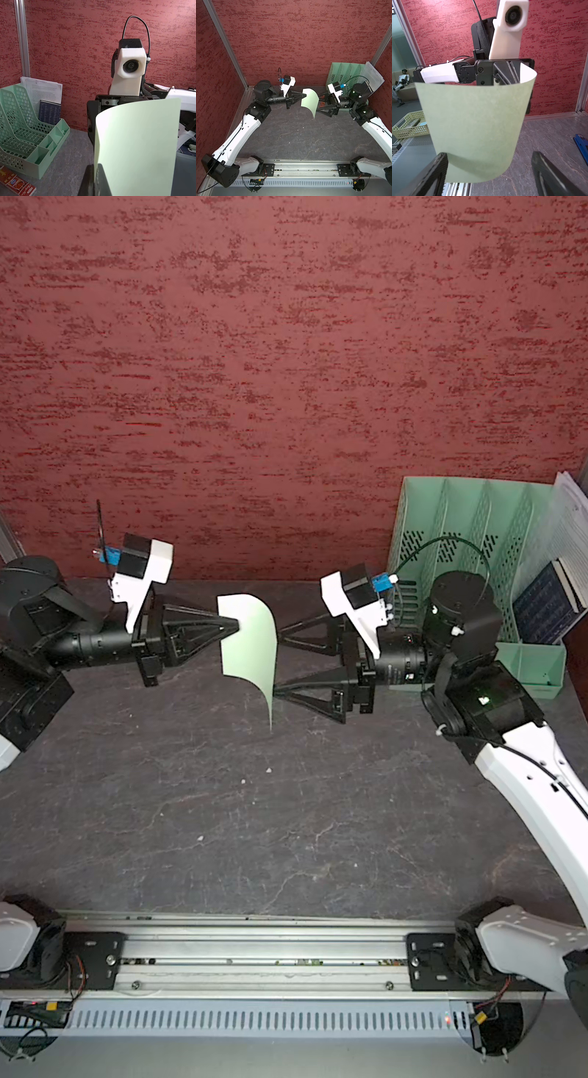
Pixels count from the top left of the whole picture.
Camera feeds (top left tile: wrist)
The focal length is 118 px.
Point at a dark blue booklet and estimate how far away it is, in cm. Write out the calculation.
Pixel: (49, 112)
Endpoints: (39, 110), (60, 115)
Size in pixels = √((60 - 39)² + (115 - 110)²) = 22 px
Real size ≈ 13.3 cm
Depth = focal length × real size / size in pixels = 118 × 13.3 / 22 = 71.3 cm
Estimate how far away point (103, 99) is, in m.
0.210
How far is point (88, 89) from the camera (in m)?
0.745
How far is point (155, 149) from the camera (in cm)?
11.9
